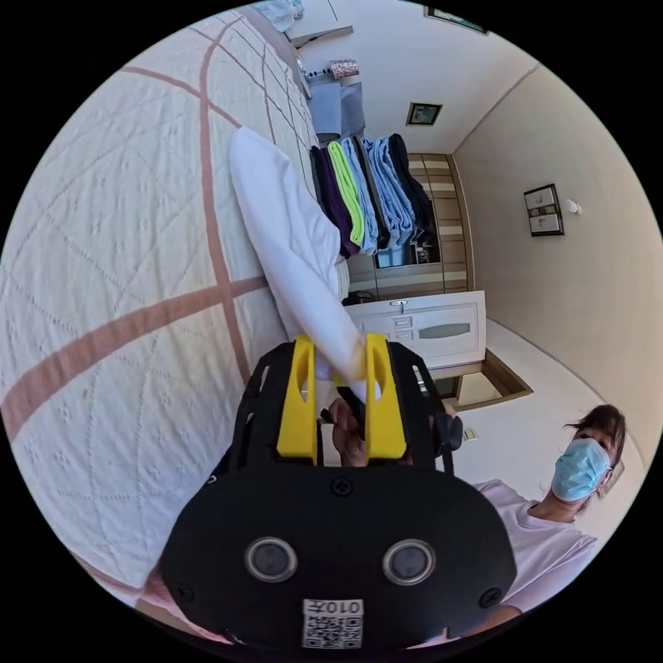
Input: Is point (226,240) nearer to the camera than point (398,424), or the other way round?
Output: point (398,424)
Input: When you look at this picture and think about how far things are from the camera, which would you say is nearer, point (462,251) or point (293,362)?
Output: point (293,362)
Input: Which would the camera see as farther away: point (500,375) or point (228,316)?
Output: point (500,375)
Input: Depth to point (419,201), please. [inches]
Output: 16.5 in
Input: Measure how far point (228,316) and point (419,201) are from each other. [inches]
Output: 22.1 in
